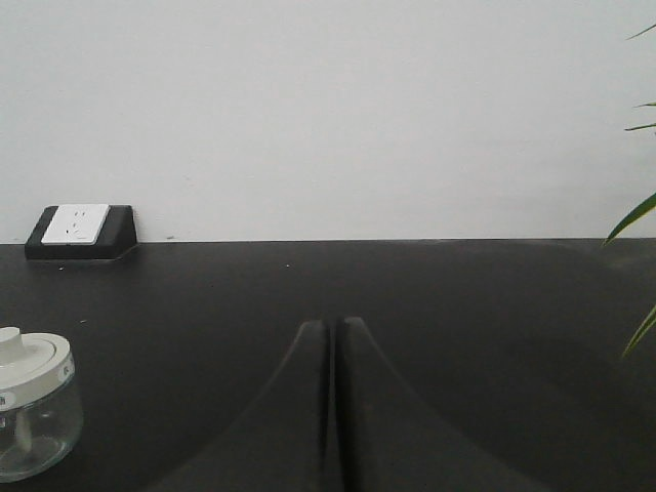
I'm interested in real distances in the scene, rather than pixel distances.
For the log: distance between pixel (254, 22) and pixel (51, 361)?
My estimate is 59.8 centimetres.
What's the distance from my viewpoint to pixel (202, 251)?
84.3 centimetres or so.
How far into the scene is pixel (488, 428), counting from the camera?
40.9 centimetres from the camera.
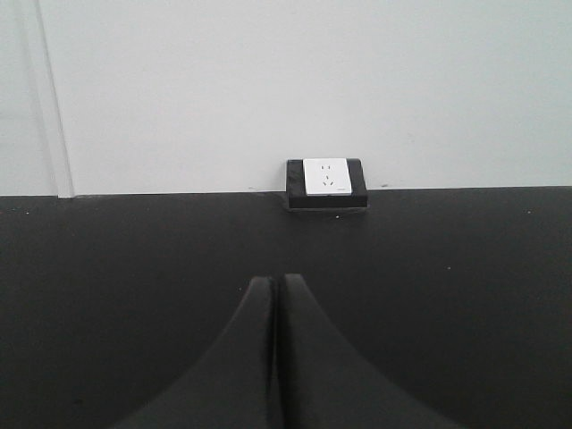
For the log: distance between pixel (542, 121) and pixel (184, 293)?
My estimate is 75.5 centimetres.
What's the distance from my viewpoint to pixel (206, 78)?
77.2 centimetres or so.
How far into the scene is pixel (244, 242), counting from the camera?
66.1 centimetres from the camera.
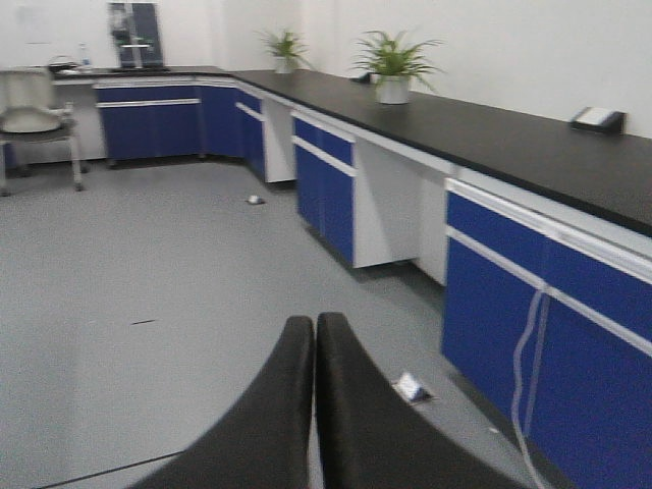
For the log: distance between pixel (216, 200) and pixel (223, 237)?
My estimate is 67.9 centimetres.
What's the distance from my viewpoint to pixel (223, 237)?
279.8 centimetres or so.
How far into the scene is pixel (162, 365), counting from the camera?
175.2 centimetres from the camera.
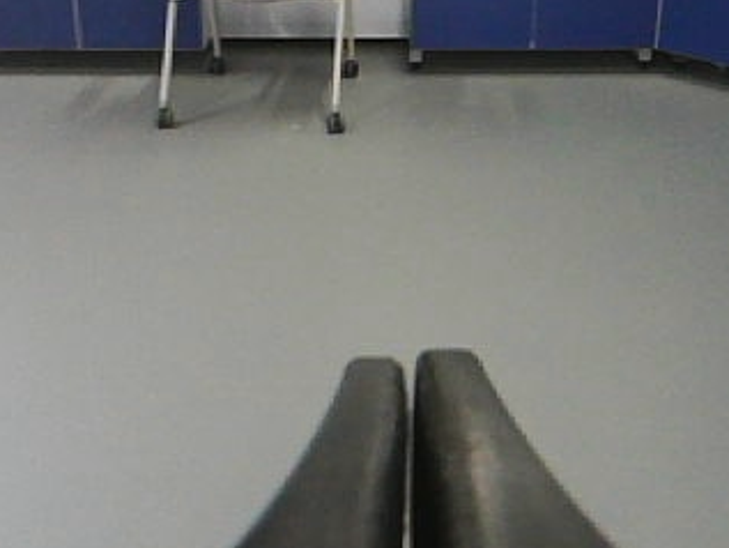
For the log: distance between pixel (472, 134) and pixel (3, 222)?
My estimate is 121.9 centimetres.
What's the distance from my viewpoint to pixel (472, 134)?
304.1 centimetres or so.
How far into the scene is pixel (311, 364), counting from the camera?
202.6 centimetres from the camera.
